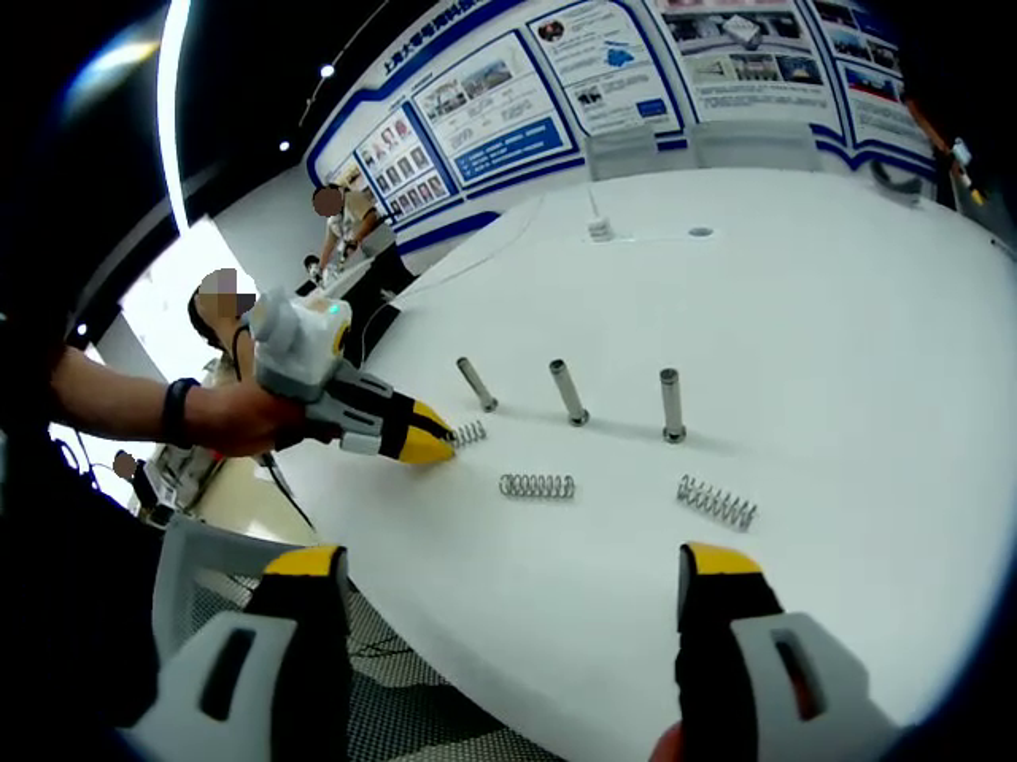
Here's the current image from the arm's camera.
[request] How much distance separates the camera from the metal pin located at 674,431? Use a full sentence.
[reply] The distance from the camera to the metal pin located at 674,431 is 207 millimetres.
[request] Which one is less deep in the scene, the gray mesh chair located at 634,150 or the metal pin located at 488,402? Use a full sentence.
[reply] Weighing the gray mesh chair located at 634,150 against the metal pin located at 488,402 for camera distance, the nearer is the metal pin.
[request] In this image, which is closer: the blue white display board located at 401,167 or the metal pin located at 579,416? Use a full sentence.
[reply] Weighing the blue white display board located at 401,167 against the metal pin located at 579,416 for camera distance, the nearer is the metal pin.
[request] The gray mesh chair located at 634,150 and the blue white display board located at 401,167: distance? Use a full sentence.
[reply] A straight line from the gray mesh chair located at 634,150 to the blue white display board located at 401,167 would be 2265 millimetres long.
